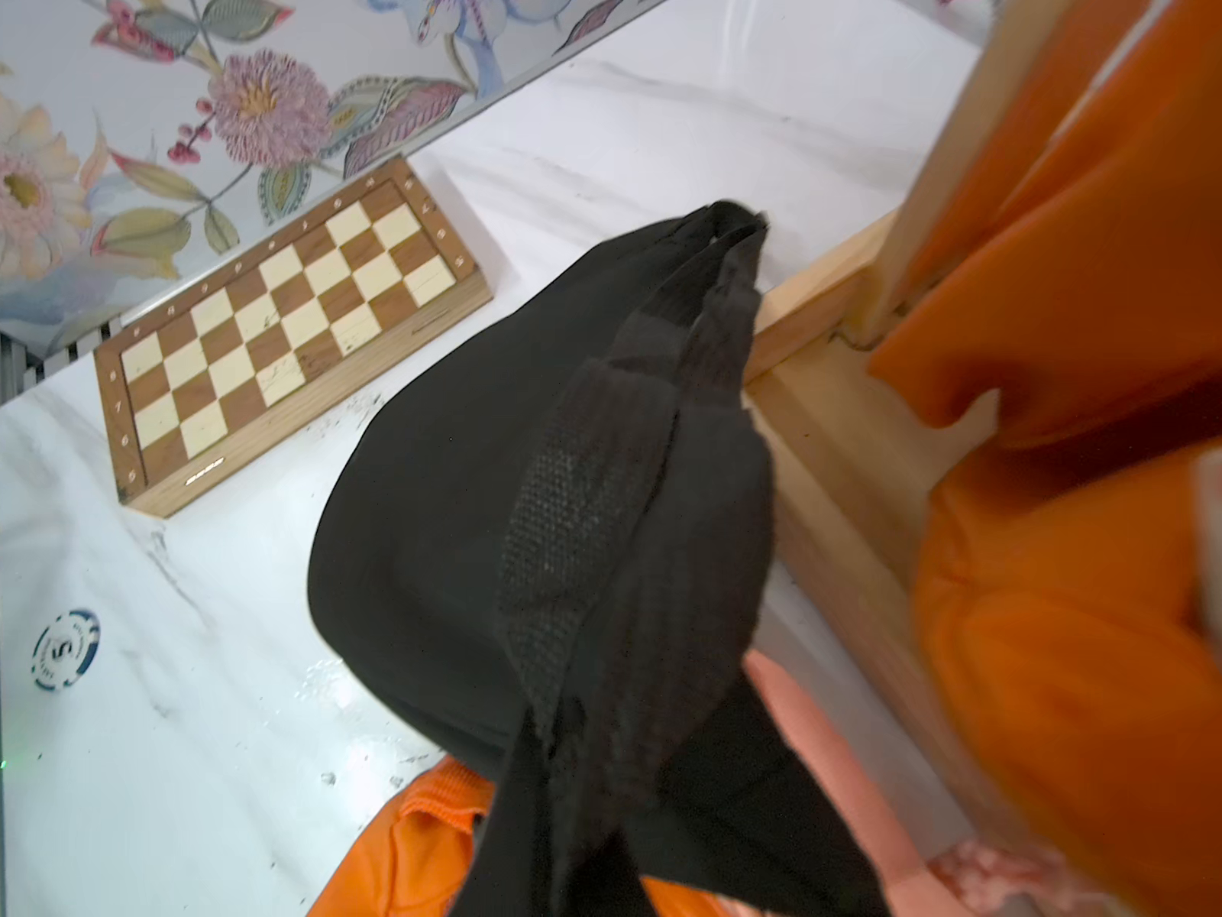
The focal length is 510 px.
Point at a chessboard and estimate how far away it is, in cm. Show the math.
Location: (231, 364)
Opposite edges: (110, 446), (446, 219)
Size in the image = sqrt((446 - 110)**2 + (446 - 219)**2) = 405 px
True size ~ 23.6 cm
Depth = focal length * true size / size in the image = 510 * 23.6 / 405 = 29.7 cm
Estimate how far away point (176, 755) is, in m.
0.258
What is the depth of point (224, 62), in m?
0.365
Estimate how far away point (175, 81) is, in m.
0.360
